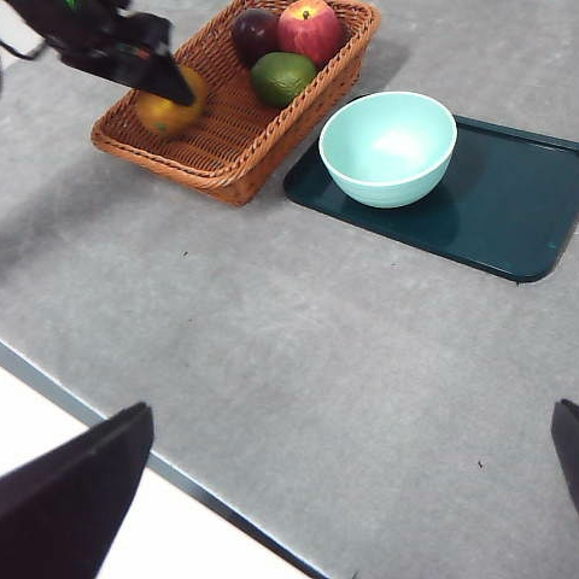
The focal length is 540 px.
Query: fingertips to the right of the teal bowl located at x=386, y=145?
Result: no
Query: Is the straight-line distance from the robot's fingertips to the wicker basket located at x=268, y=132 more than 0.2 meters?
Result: yes
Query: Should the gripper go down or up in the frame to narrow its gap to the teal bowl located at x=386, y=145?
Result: up
